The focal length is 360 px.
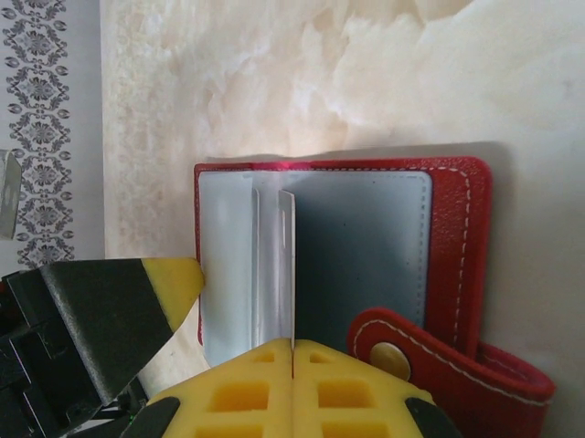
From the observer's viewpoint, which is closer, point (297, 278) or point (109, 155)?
point (297, 278)

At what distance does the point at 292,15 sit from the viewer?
13.2 centimetres

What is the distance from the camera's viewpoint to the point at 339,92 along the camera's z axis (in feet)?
0.37

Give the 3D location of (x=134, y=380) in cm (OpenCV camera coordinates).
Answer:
(-16.5, 16.5, 37.3)

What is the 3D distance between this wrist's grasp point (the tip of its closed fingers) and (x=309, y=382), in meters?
0.03

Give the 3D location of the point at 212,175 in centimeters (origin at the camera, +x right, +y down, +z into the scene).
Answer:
(-3.7, -2.2, 16.8)

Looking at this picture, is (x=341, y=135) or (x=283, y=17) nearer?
(x=341, y=135)

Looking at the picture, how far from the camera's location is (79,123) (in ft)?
1.73

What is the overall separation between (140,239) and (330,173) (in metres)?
0.28

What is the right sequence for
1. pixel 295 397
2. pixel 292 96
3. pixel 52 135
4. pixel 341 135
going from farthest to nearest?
pixel 52 135 → pixel 292 96 → pixel 341 135 → pixel 295 397

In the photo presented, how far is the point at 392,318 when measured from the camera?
0.08 meters

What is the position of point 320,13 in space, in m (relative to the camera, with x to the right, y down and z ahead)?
(0.009, -0.070, 0.119)

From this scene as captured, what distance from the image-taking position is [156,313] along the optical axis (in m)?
0.15

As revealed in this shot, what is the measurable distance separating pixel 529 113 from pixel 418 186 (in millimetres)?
27

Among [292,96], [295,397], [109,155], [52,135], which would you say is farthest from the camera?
[52,135]

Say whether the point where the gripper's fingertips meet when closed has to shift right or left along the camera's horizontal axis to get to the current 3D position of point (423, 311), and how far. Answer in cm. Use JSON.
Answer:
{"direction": "right", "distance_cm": 3.1}

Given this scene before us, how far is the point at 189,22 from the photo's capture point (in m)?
0.21

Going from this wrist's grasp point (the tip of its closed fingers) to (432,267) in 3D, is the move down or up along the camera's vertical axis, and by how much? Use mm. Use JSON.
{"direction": "up", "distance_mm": 25}

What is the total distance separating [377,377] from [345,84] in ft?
0.28

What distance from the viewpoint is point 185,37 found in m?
0.22

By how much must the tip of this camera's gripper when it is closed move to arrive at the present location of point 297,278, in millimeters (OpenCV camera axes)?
(1, -16, 32)

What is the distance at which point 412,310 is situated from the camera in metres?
0.09

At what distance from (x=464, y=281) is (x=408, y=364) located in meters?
0.02

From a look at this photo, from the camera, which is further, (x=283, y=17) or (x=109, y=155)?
(x=109, y=155)

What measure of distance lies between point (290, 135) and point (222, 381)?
0.09m

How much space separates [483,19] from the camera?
77 millimetres

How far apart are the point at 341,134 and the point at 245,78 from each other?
0.233 feet
